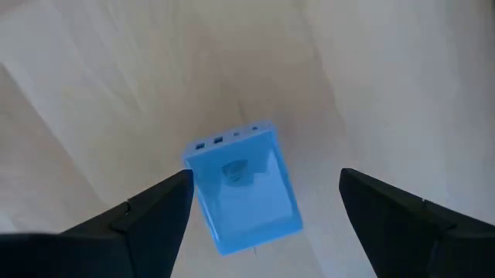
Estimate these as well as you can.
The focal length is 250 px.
Input: In this image, how far are the gripper's fingertips from the small blue block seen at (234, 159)? Use inches. Format: JSON
Output: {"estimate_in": 0.7}
